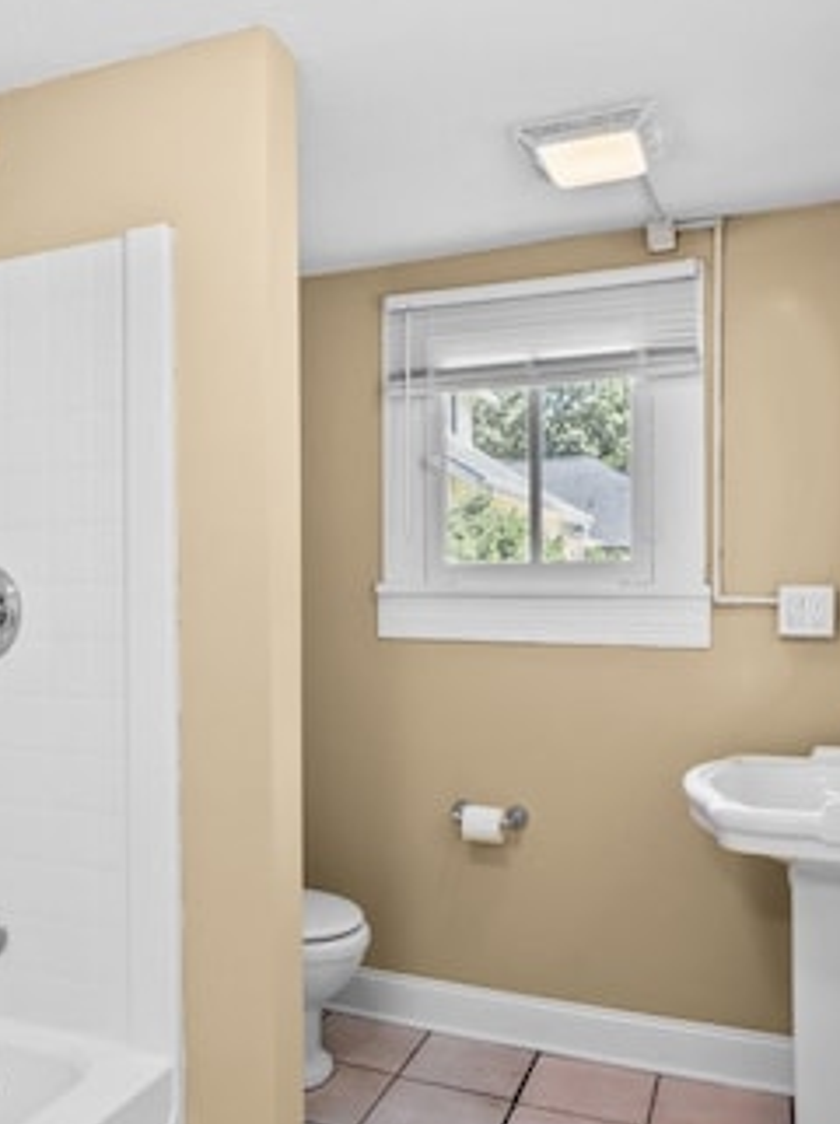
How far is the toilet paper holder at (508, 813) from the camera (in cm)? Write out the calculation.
Opposite edges: (450, 811), (528, 818)
Actual span: about 21.5 cm
Span in pixels = sqrt((528 - 450)^2 + (818 - 811)^2) = 78 px
Focal length: about 1110 px
Depth = focal length * actual span / span in pixels = 1110 * 21.5 / 78 = 306.0 cm
